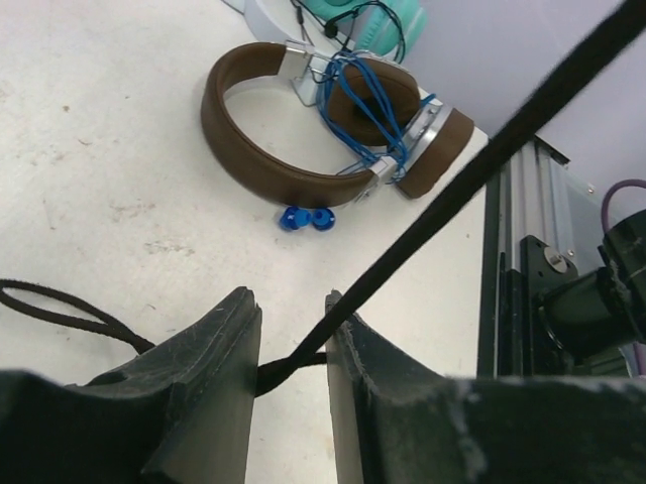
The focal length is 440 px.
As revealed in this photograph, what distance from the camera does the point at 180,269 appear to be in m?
0.253

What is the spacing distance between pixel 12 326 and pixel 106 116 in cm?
15.2

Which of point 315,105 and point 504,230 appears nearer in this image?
point 315,105

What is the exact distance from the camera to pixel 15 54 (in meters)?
0.275

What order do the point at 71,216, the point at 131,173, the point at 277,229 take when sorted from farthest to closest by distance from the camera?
1. the point at 277,229
2. the point at 131,173
3. the point at 71,216

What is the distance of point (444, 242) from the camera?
0.391 meters

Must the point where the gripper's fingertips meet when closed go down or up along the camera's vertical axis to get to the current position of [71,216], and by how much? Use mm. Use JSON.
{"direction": "up", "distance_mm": 33}

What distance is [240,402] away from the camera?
4.53 inches

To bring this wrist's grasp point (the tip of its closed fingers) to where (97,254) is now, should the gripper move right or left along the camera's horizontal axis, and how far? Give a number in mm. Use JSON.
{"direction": "left", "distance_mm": 112}

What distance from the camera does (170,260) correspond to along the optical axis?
0.832ft

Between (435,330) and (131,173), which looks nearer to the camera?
(131,173)

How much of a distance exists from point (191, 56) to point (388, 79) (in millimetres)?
163

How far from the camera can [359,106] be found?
0.356 metres

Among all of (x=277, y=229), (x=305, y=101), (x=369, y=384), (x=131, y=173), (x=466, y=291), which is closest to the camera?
(x=369, y=384)

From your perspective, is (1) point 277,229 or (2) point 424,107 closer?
(1) point 277,229

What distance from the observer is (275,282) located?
28.1 centimetres

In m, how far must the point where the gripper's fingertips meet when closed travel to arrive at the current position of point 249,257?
0.138

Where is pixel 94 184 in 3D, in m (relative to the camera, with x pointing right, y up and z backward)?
(-0.137, 0.035, -0.255)

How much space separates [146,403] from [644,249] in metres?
0.346

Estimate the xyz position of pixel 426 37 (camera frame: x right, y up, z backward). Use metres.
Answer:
(0.127, 0.251, -0.543)

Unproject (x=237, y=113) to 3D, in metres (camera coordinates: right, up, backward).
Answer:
(-0.069, 0.103, -0.348)

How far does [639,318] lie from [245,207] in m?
0.282

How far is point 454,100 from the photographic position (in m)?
0.588

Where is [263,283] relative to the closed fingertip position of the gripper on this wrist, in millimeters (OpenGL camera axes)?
(-26, -8, -128)

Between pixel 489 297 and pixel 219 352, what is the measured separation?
0.337 metres

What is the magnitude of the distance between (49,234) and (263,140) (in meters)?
0.173

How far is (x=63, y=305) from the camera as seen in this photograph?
0.212m
